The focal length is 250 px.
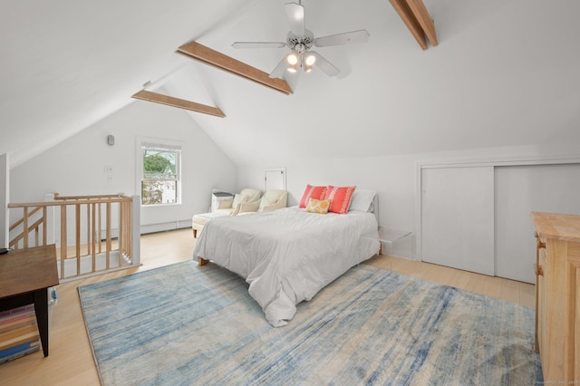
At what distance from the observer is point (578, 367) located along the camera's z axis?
104cm

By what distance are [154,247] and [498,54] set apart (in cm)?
490

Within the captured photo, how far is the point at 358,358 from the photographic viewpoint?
1582 mm

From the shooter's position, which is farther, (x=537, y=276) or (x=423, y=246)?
(x=423, y=246)

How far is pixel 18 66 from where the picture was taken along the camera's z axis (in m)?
0.91

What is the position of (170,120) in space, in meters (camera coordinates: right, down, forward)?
(-2.53, -1.55, 5.25)

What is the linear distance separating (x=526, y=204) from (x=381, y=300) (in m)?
2.01

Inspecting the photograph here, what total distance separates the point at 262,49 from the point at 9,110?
2.44 meters

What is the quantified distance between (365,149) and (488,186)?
1.60 m

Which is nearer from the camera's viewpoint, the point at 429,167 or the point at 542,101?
the point at 542,101

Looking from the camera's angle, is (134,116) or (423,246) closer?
(423,246)

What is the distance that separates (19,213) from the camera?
12.4 ft

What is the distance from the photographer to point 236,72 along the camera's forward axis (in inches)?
113

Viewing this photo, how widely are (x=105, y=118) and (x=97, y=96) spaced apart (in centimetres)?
287

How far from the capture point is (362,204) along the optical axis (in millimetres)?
3707

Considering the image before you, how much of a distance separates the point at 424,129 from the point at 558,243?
7.46 ft

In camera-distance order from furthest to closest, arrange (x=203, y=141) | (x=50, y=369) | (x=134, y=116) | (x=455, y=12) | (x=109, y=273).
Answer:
(x=203, y=141), (x=134, y=116), (x=109, y=273), (x=455, y=12), (x=50, y=369)

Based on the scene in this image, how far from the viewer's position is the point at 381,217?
3.82 meters

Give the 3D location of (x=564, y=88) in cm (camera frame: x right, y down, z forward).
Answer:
(234, -89, 210)

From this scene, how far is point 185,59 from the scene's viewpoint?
2.87 metres

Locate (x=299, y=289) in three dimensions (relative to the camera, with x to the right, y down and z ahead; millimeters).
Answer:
(85, 857, 2191)

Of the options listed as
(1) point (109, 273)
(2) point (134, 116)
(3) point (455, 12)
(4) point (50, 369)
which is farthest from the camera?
(2) point (134, 116)

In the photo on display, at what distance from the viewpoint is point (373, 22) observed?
7.48 ft
